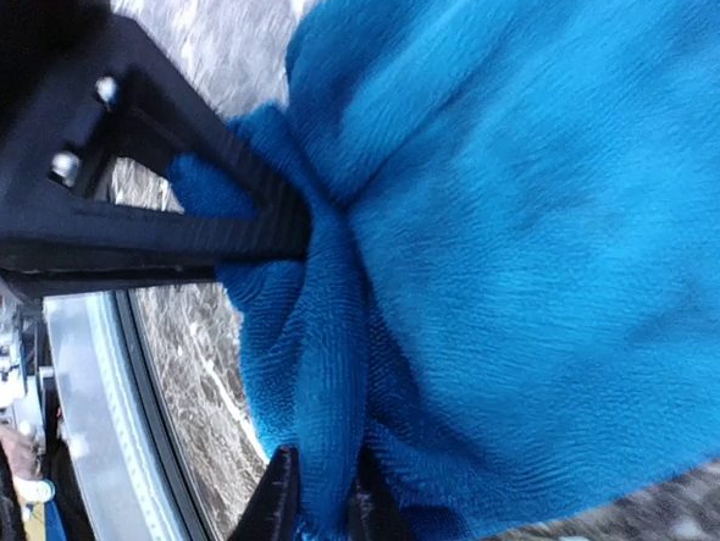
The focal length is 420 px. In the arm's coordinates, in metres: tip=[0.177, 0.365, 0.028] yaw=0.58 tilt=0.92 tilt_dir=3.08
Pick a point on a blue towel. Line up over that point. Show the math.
Blue towel: pixel (497, 132)
Where the gripper would land: (342, 452)
Offset right in the image ≈ 0.041 m
Offset up in the image ≈ 0.072 m
Image right, in the arm's axes = (cos(yaw), sin(yaw)) = (cos(0.58), sin(0.58)) = (0.836, 0.548)
Image up, in the arm's axes = (-sin(yaw), cos(yaw)) = (-0.548, 0.836)
Move = offset right × image right + offset up × image up = 0.041 × (0.836, 0.548) + 0.072 × (-0.548, 0.836) = (-0.005, 0.083) m
Goal = tip + move = (0.177, 0.365) + (-0.005, 0.083) = (0.172, 0.448) m
Length of the move = √((-0.005)² + 0.083²) = 0.083 m
Lined up to begin with (within 0.02 m)? 0.083 ≥ 0.02, so no
